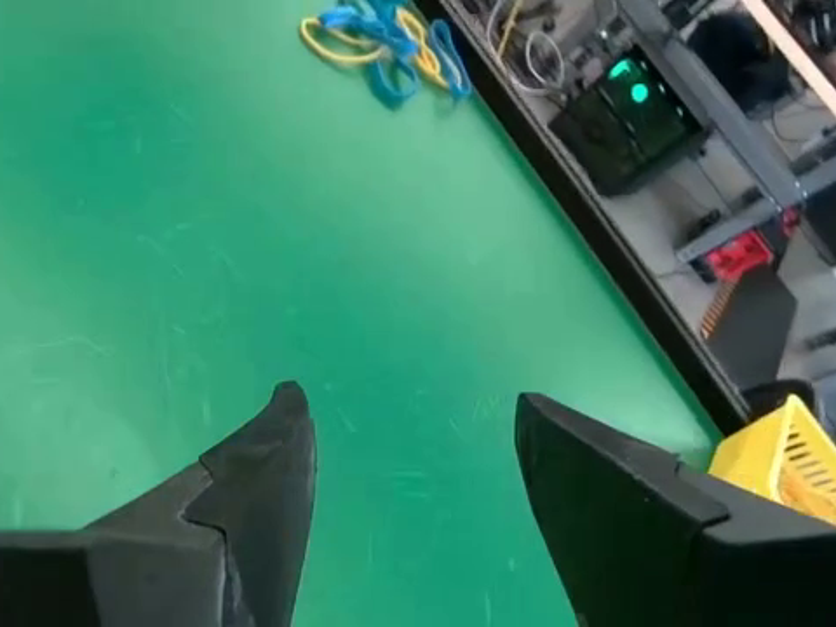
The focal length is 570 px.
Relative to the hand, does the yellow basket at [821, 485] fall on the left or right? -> right
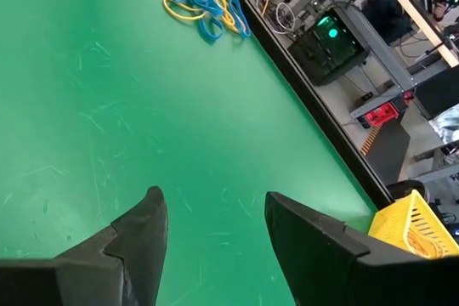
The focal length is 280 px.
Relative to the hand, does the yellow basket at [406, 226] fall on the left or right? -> right
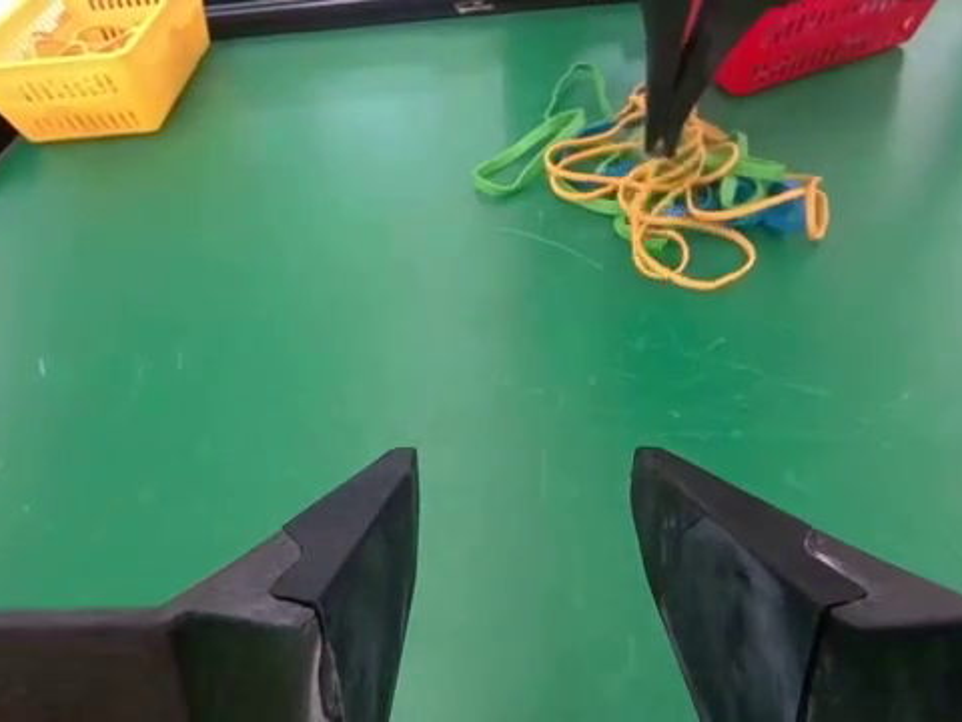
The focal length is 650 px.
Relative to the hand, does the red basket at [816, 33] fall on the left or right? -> right
